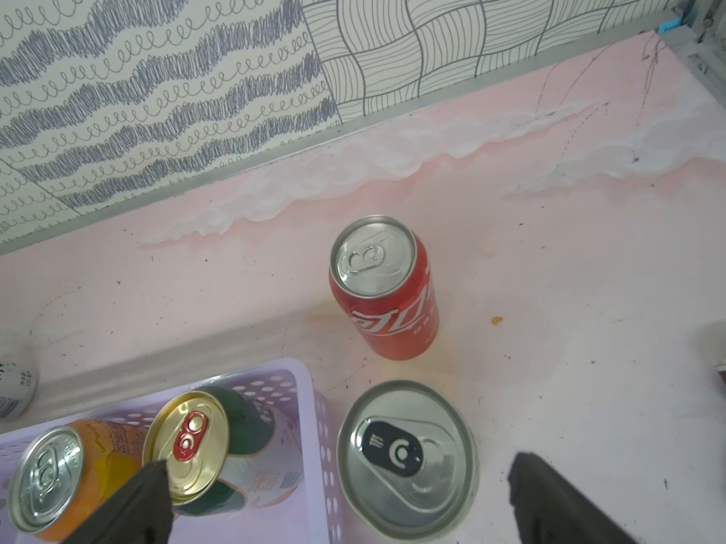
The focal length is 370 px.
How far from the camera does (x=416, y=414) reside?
0.157 meters

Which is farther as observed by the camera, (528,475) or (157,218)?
(157,218)

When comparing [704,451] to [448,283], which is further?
[448,283]

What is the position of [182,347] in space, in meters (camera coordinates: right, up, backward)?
(-0.185, -0.071, -0.370)

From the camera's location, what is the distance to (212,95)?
1.347 ft

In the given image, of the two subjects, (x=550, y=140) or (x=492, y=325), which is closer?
(x=492, y=325)

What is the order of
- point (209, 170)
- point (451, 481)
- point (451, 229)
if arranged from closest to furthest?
point (451, 481)
point (451, 229)
point (209, 170)

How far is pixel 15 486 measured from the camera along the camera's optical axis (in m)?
0.218

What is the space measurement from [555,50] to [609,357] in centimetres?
33.2

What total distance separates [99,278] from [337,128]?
346mm

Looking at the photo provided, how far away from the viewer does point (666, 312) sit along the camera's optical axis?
284 mm

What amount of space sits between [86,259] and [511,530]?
1.752 feet

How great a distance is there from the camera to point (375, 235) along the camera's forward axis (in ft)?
0.767

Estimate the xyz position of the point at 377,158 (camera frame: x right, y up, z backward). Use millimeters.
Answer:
(15, 118, -415)

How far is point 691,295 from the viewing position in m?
0.285

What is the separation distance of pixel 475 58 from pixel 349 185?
0.663 ft

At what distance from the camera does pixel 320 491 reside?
8.17 inches

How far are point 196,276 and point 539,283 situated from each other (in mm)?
341

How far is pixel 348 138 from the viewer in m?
0.439

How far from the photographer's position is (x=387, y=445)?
0.500 feet

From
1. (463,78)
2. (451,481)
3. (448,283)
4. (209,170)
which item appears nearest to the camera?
(451,481)

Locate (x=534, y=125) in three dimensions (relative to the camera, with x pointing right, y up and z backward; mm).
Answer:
(169, 136, -382)

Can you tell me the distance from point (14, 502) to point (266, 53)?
0.401 meters
